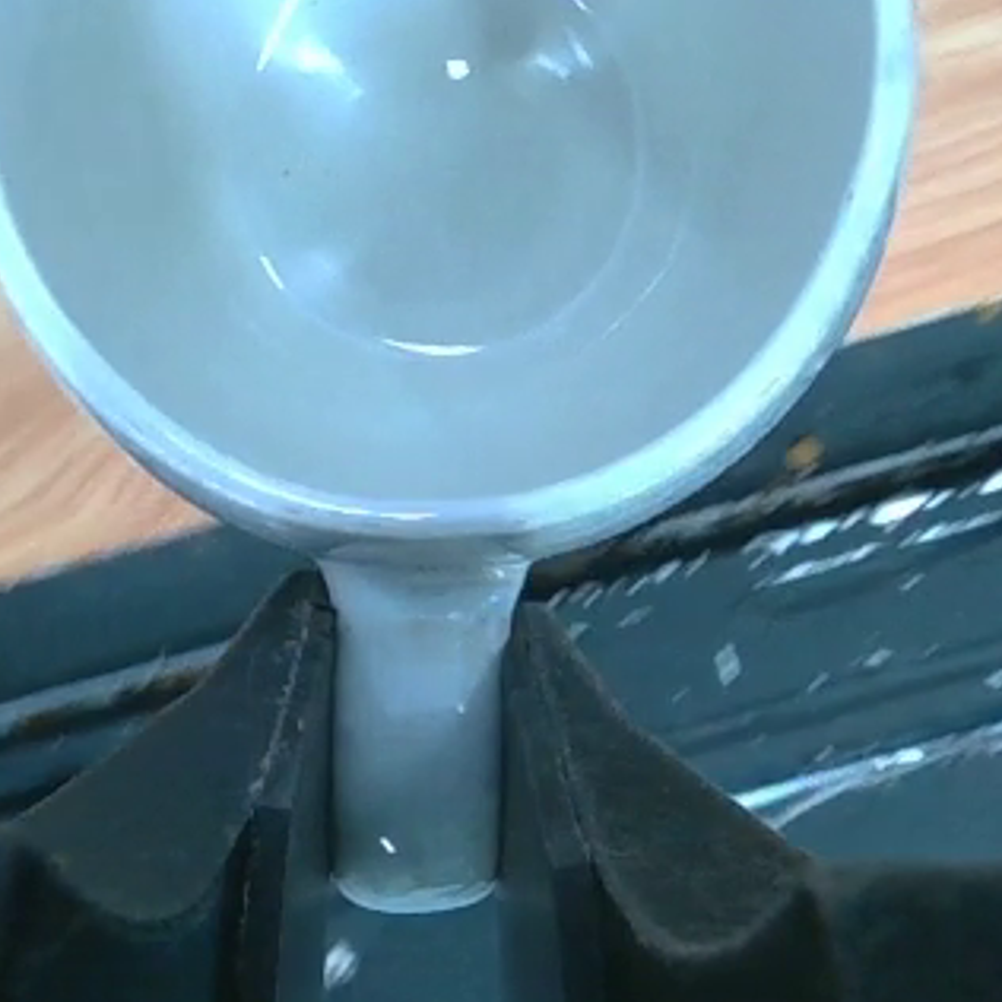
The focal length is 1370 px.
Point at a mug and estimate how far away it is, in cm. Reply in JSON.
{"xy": [439, 42], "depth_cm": 16.7}
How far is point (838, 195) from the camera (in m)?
0.121
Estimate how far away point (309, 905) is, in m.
0.109
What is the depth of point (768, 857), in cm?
8.0
